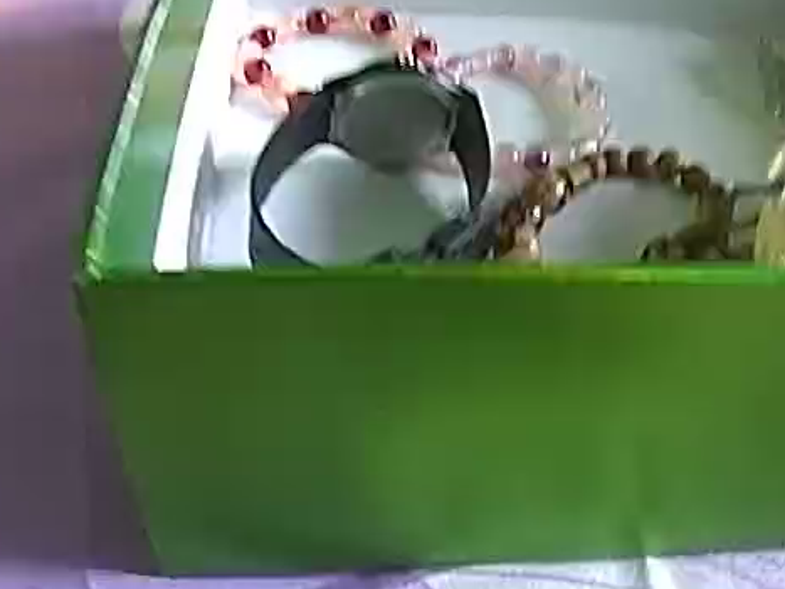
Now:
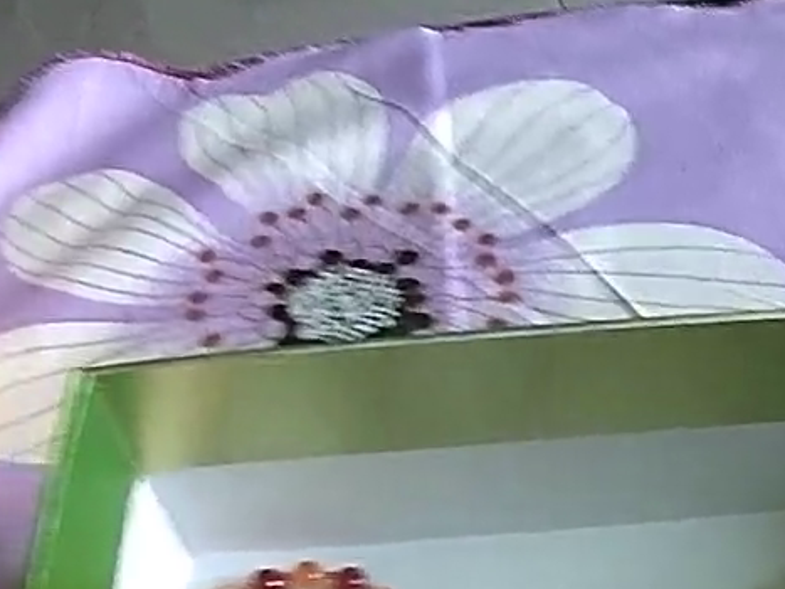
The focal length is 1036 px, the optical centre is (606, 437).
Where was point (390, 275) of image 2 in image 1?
out of view
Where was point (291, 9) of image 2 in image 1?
out of view
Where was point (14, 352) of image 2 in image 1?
out of view
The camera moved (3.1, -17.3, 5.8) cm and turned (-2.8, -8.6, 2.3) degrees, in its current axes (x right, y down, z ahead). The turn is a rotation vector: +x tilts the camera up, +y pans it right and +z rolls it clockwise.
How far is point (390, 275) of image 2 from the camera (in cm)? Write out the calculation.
In image 1: out of view, so can't triangulate
Depth by eye ≈ 30.5 cm
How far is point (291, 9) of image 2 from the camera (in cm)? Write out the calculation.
In image 1: out of view, so can't triangulate
Depth by eye ≈ 121.1 cm
